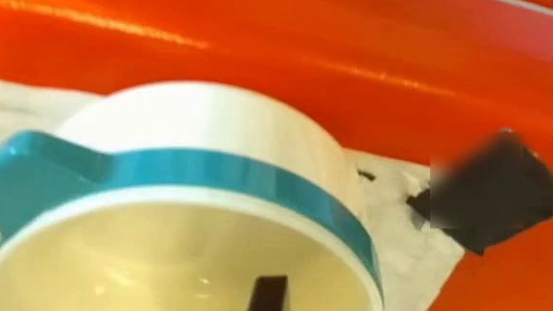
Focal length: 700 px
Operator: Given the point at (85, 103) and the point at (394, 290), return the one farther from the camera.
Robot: point at (394, 290)
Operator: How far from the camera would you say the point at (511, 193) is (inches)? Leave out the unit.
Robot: 10.4
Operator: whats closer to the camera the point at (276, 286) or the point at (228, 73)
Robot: point at (276, 286)
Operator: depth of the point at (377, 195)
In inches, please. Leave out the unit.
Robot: 10.6
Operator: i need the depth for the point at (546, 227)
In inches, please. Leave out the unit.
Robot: 11.1
